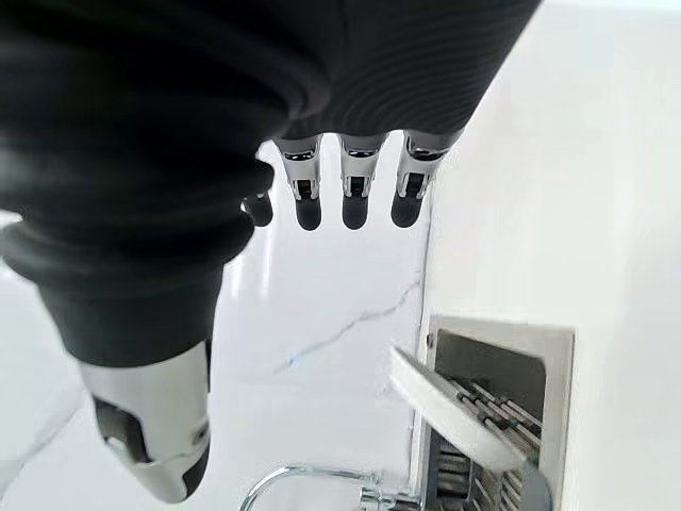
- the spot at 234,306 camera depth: 69.2 cm
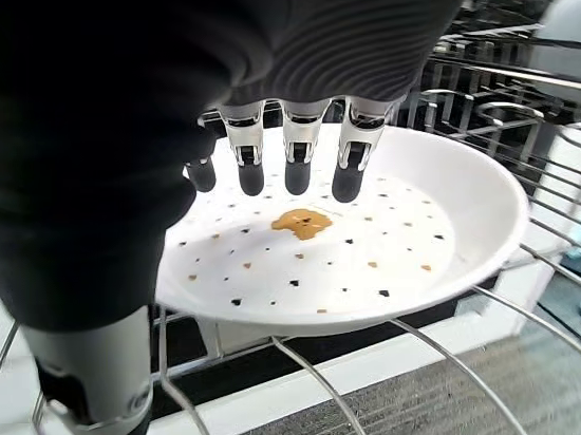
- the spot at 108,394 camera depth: 7.4 cm
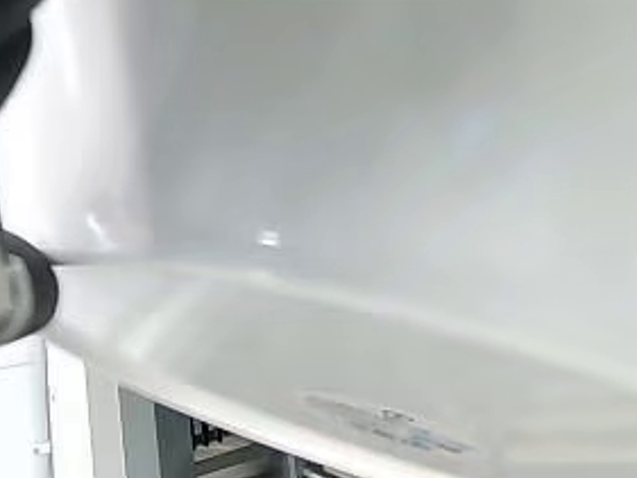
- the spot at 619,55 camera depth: 8.3 cm
